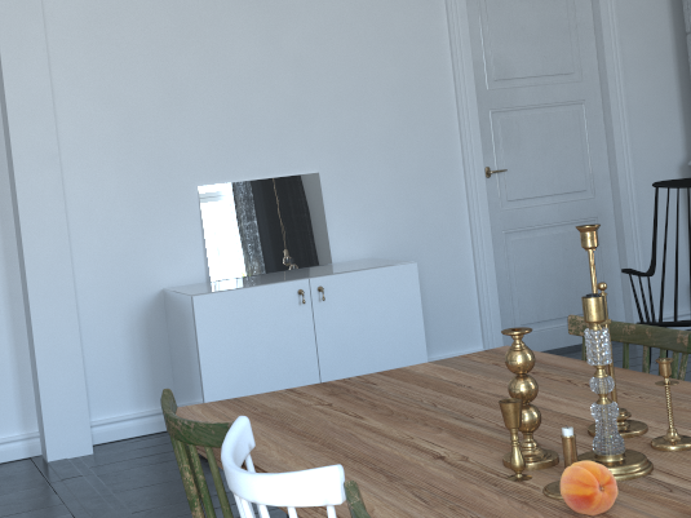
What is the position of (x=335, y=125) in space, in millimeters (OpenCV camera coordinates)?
(-58, -737, 6262)

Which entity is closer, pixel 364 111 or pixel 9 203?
pixel 9 203

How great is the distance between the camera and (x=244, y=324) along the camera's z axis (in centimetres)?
550

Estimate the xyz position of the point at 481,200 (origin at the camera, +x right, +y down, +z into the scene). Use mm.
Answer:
(781, -339, 6617)

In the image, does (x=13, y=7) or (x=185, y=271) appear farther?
(x=185, y=271)

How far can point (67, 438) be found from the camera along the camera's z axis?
18.1ft

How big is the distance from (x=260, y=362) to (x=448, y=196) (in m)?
1.67

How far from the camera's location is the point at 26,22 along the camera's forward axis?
536 centimetres

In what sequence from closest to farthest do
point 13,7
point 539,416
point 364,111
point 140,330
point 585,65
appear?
point 539,416 → point 13,7 → point 140,330 → point 364,111 → point 585,65

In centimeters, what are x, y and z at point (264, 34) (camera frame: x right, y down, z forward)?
(-44, -122, 607)

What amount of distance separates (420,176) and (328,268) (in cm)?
316

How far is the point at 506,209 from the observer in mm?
6786

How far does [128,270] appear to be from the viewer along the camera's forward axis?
5819 mm

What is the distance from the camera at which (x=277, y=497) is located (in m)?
1.82

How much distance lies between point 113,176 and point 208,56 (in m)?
0.82

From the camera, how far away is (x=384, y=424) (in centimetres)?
254

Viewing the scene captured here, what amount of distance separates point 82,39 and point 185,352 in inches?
65.7

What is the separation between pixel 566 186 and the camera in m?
6.95

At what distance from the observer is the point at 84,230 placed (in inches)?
225

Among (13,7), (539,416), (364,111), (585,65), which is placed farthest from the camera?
(585,65)

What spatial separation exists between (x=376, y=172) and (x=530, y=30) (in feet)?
4.45

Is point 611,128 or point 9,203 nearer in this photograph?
point 9,203

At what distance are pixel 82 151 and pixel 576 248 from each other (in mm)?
3064
